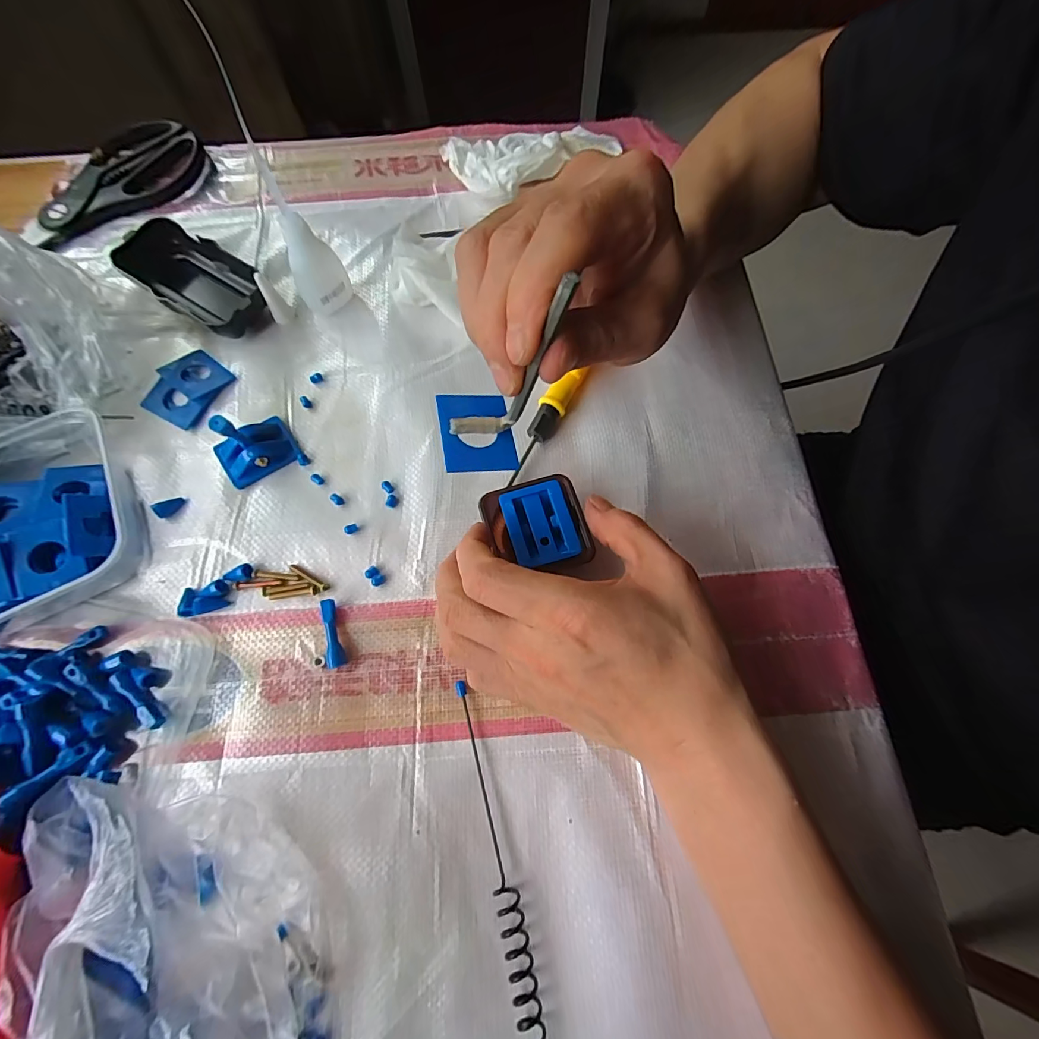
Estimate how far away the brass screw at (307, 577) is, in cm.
26.0
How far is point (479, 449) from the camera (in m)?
0.194
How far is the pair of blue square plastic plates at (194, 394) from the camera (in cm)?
30.0
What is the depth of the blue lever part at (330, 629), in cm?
24.6
